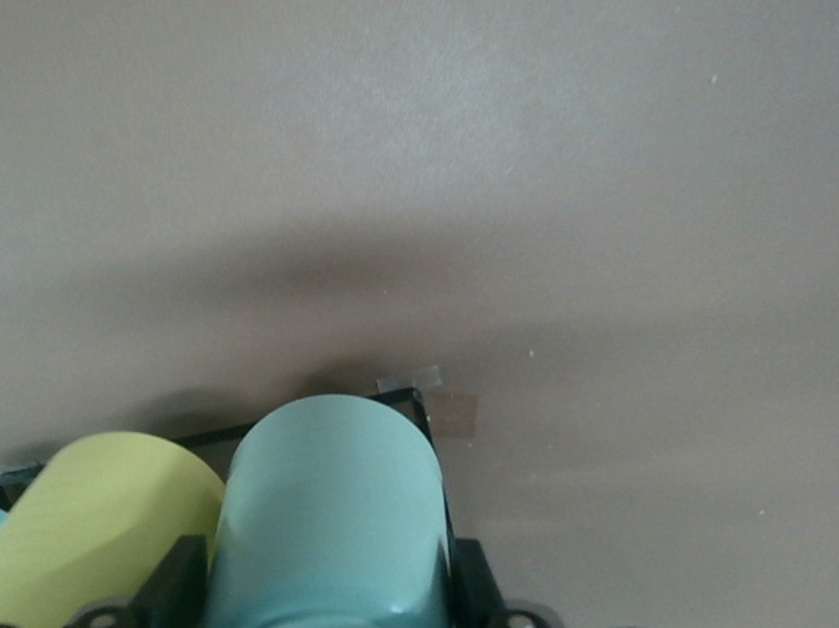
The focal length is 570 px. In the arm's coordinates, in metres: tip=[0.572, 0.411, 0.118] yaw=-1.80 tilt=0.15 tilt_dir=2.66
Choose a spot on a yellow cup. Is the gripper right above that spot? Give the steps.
Yellow cup: at (103, 516)
Going straight down, the gripper lands at: (333, 563)
Gap right in the picture ≈ -0.067 m
Gap up in the picture ≈ 0.012 m
Picture right, in the arm's axes = (cos(yaw), sin(yaw)) = (cos(-1.80), sin(-1.80)) = (-0.227, -0.974)
Picture up, in the arm's axes = (-sin(yaw), cos(yaw)) = (0.974, -0.227)
Move = gap right × picture right + gap up × picture up = -0.067 × (-0.227, -0.974) + 0.012 × (0.974, -0.227) = (0.027, 0.063) m
New position = tip + move = (0.572, 0.411) + (0.027, 0.063) = (0.599, 0.474) m
Length of the move = √(0.027² + 0.063²) = 0.069 m
Lined up (within 0.02 m)? 0.069 ≥ 0.02, so no
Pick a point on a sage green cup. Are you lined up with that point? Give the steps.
Sage green cup: at (325, 516)
Going straight down, the gripper lands at: (333, 563)
Gap right in the picture ≈ 0.000 m
Gap up in the picture ≈ 0.024 m
Picture right, in the arm's axes = (cos(yaw), sin(yaw)) = (cos(-1.80), sin(-1.80)) = (-0.227, -0.974)
Picture up, in the arm's axes = (-sin(yaw), cos(yaw)) = (0.974, -0.227)
Move = gap right × picture right + gap up × picture up = 0.000 × (-0.227, -0.974) + 0.024 × (0.974, -0.227) = (0.023, -0.005) m
New position = tip + move = (0.572, 0.411) + (0.023, -0.005) = (0.595, 0.406) m
Length of the move = √(0.023² + (-0.005)²) = 0.024 m
Lined up (within 0.02 m)? 0.024 ≥ 0.02, so no
